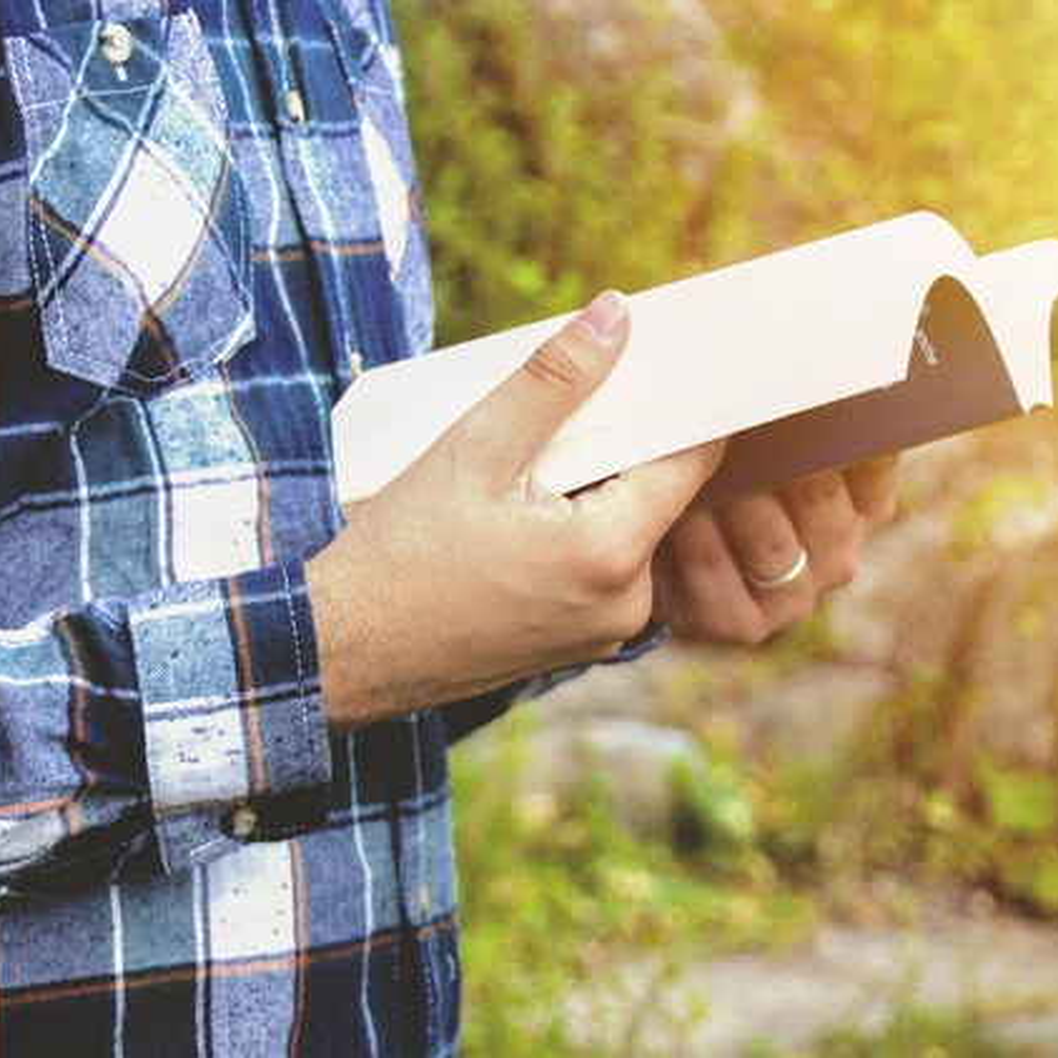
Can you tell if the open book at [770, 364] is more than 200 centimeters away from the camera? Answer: nope
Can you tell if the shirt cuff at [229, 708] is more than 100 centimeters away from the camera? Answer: nope
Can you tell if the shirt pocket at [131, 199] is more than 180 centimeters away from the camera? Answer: nope
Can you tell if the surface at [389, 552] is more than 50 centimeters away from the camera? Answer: yep
